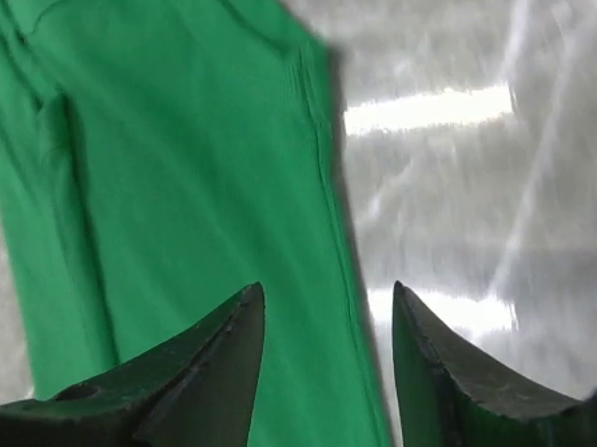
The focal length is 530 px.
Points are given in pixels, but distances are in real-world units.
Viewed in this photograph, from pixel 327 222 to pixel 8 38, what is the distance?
23.8 cm

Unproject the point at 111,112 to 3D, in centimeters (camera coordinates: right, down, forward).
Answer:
(-10.0, -6.0, 29.3)

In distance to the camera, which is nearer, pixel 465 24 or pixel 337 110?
pixel 465 24

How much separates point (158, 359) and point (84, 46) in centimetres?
25.2

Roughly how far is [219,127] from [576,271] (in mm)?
167

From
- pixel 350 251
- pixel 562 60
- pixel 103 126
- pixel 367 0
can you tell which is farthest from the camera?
pixel 103 126

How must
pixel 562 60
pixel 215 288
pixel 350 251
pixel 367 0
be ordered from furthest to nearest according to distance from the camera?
1. pixel 215 288
2. pixel 350 251
3. pixel 367 0
4. pixel 562 60

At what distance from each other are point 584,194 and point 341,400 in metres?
0.142

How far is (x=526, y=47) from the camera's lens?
17.6 cm

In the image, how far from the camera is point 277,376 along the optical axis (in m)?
0.264

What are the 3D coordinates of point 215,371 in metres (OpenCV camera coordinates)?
(-0.015, 0.027, 0.097)

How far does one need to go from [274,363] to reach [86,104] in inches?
7.02

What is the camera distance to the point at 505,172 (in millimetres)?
187

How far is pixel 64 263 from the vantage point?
13.51 inches

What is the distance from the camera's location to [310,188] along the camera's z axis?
231mm

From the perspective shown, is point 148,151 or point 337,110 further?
point 148,151

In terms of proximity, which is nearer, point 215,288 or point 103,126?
point 215,288

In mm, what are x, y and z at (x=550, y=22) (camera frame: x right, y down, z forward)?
(85, -68, 171)

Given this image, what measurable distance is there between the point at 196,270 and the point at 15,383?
23.5 cm

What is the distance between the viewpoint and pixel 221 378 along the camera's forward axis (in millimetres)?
100

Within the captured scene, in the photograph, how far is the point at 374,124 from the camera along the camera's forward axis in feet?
0.700

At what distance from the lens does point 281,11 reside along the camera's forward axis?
0.226 meters

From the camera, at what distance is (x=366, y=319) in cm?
23.1
